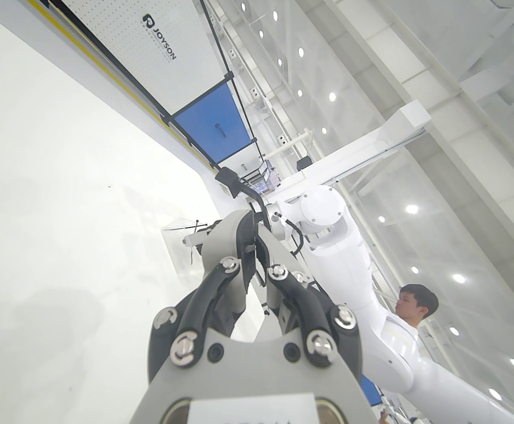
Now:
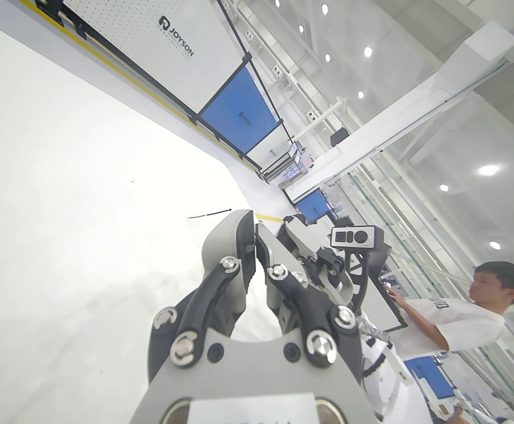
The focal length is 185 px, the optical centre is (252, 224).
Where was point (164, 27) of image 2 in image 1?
[148, 25]
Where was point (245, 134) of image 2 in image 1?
[218, 145]
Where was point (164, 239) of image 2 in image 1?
[140, 244]
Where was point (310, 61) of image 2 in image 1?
[284, 91]
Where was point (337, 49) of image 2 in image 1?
[308, 88]
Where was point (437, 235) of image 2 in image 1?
[376, 259]
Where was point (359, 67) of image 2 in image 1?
[324, 107]
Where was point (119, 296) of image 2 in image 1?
[96, 298]
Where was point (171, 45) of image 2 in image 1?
[152, 43]
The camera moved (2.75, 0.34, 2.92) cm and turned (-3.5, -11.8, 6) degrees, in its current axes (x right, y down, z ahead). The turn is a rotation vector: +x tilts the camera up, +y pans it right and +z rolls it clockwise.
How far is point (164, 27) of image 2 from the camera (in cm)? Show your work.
In image 1: (148, 25)
Lens distortion: too large to triangulate
Estimated depth ≈ 140.2 cm
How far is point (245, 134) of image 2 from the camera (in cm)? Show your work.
In image 1: (218, 145)
Lens distortion: small
Corrected for the turn = (218, 145) rotated by (3.5, 11.8, -6) degrees = (247, 135)
Disparity in x = 247 - 245 = 2 px, too small to triangulate
Estimated depth ≈ 289.9 cm
